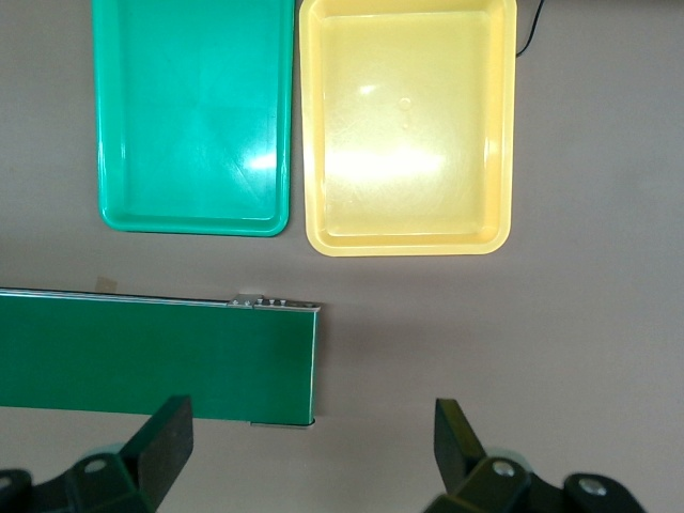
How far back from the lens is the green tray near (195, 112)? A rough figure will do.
about 55 cm
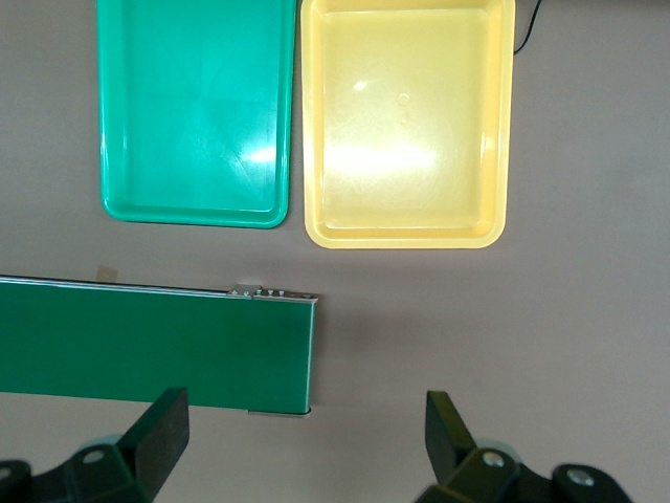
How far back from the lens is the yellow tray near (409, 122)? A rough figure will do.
about 54 cm
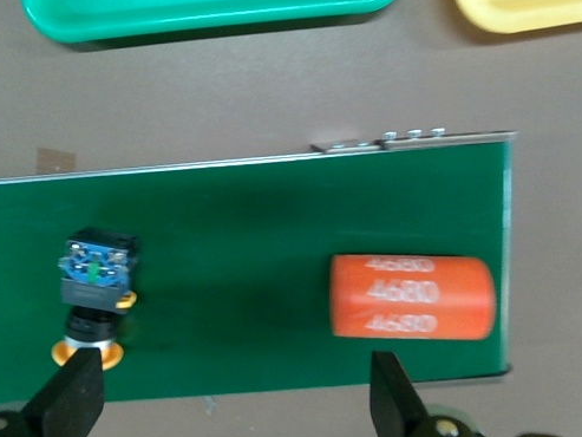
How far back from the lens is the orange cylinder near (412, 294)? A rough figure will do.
about 27 cm
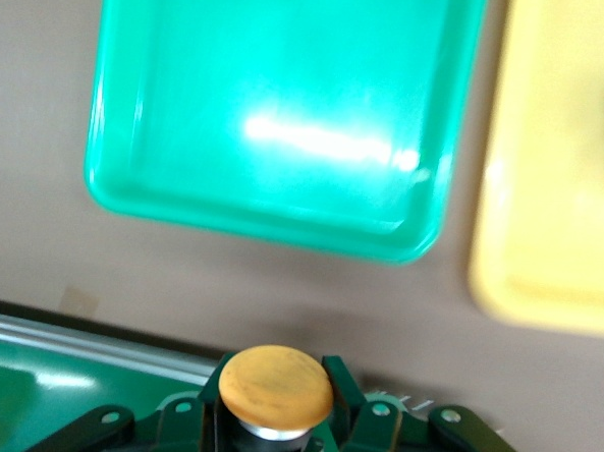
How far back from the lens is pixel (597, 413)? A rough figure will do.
about 28 cm
